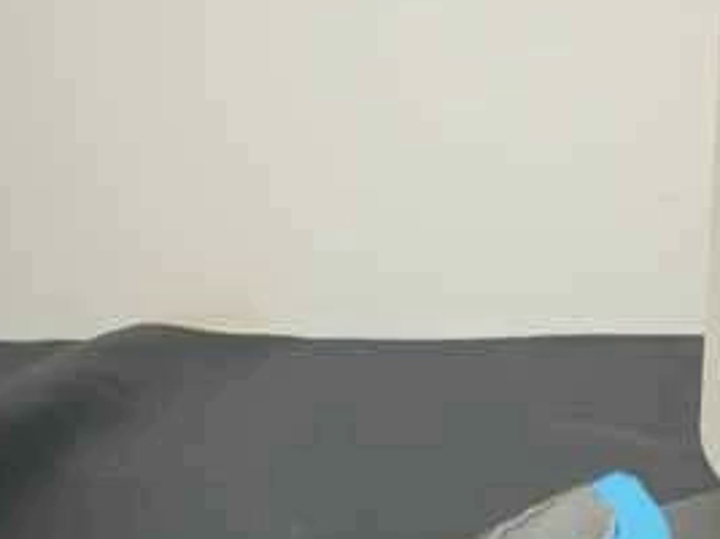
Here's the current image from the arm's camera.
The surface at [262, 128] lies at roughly 100.0 cm from the camera.
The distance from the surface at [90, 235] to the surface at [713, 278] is 80.1 cm.
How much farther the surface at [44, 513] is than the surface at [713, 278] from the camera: 39.0 cm.
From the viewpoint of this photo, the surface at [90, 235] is 105.0 cm away.
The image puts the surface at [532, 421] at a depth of 81.5 cm.
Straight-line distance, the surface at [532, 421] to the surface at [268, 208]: 32.3 cm.
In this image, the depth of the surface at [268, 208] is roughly 101.6 cm.
